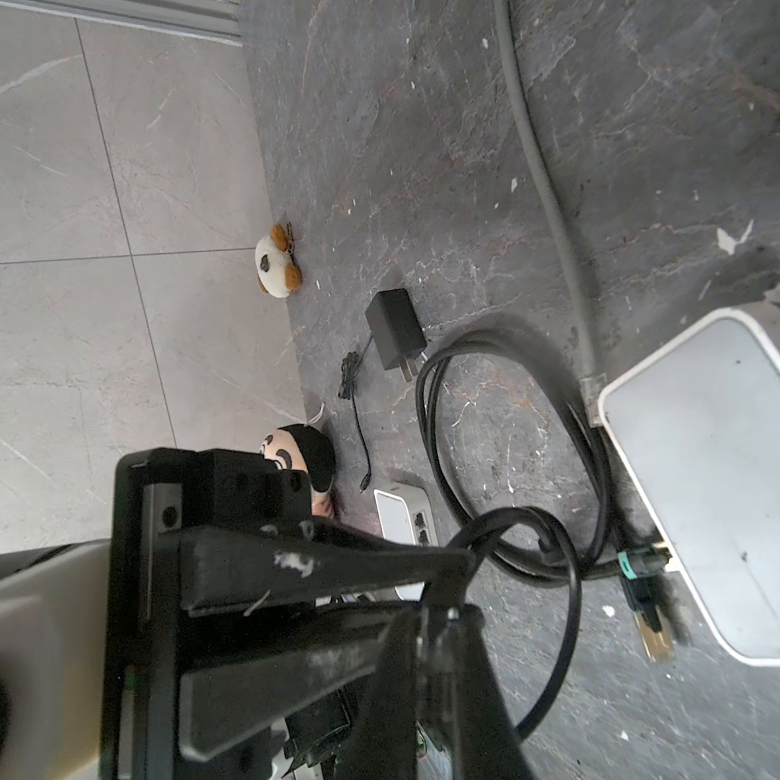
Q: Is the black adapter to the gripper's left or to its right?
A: left
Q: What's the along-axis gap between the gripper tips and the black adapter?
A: around 25.7 cm
